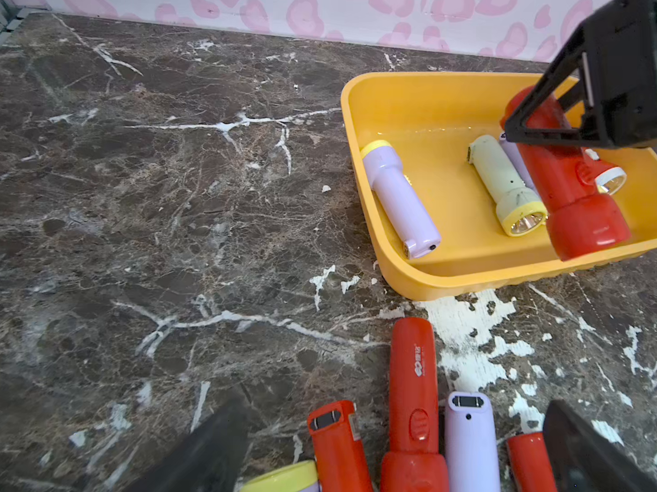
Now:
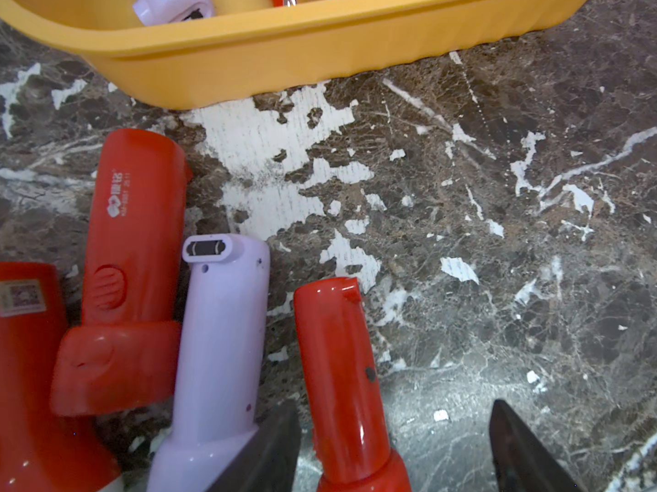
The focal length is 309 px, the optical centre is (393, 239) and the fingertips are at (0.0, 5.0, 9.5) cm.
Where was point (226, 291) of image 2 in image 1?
[486, 434]
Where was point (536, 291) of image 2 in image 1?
out of view
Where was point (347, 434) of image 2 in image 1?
out of view
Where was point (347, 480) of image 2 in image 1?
out of view
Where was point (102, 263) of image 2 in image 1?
[414, 407]
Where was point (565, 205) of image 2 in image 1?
out of view
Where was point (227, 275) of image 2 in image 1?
[486, 422]
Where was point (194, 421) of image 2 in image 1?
out of view
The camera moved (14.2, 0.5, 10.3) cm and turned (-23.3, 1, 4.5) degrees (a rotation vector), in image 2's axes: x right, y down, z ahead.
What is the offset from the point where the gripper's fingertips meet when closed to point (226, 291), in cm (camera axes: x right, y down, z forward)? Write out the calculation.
Match in image 1: (486, 434)
Lens distortion: small
Without the rotation = (486, 434) rotated by (23.3, -1, -4.5) degrees = (476, 281)
Parallax in x = 476 - 226 = 250 px
Pixels from centre = 476 - 393 = 83 px
Depth = (focal length * move right - pixels from centre * move ahead) / parallax = (309 * 14.2 - 83 * 10.3) / 250 = (4387.8 - 854.9) / 250 = 3532.9 / 250 = 14.1 cm
Right of the camera ≈ -7.6 cm
Down from the camera ≈ 2.2 cm
From the fingertips = (right, down, depth) - fingertips = (-7.6, 2.2, 14.1) - (0.0, 5.0, 9.5) = (-7.6, -2.8, 4.6) cm
If I closed now, would that point be between the fingertips? no
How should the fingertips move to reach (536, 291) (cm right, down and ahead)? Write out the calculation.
Match in image 1: out of view, so can't triangulate
Depth by eye ≈ 20.6 cm
Right of the camera ≈ 9.6 cm
Down from the camera ≈ 3.2 cm
From the fingertips = (right, down, depth) - fingertips = (9.6, 3.2, 20.6) - (0.0, 5.0, 9.5) = (9.6, -1.8, 11.1) cm
If I closed now, would that point be between the fingertips? no
